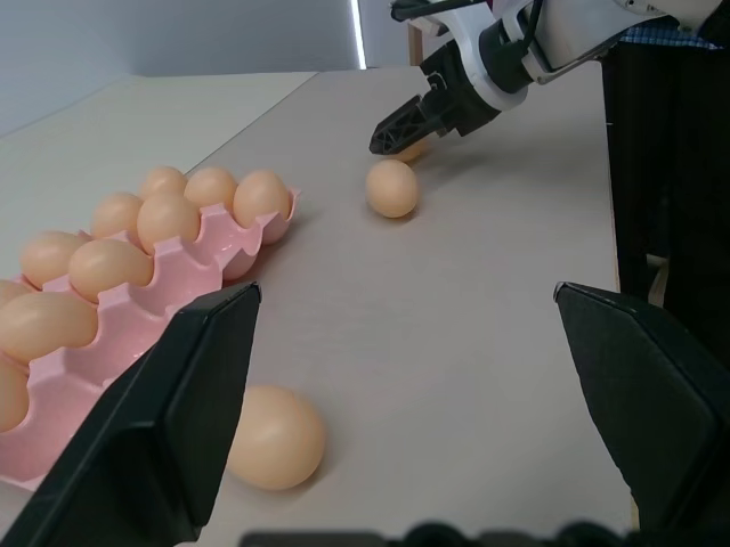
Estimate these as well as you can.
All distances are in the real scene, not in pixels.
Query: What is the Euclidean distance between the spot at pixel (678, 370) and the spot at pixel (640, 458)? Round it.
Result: about 0.02 metres
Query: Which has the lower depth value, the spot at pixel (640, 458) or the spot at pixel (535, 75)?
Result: the spot at pixel (640, 458)
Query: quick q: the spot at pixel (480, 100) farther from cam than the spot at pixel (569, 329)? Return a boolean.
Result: true
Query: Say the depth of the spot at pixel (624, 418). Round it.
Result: about 0.08 metres
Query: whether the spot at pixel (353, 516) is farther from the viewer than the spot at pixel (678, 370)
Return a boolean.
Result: true
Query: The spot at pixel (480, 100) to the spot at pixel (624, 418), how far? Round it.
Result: about 0.29 metres
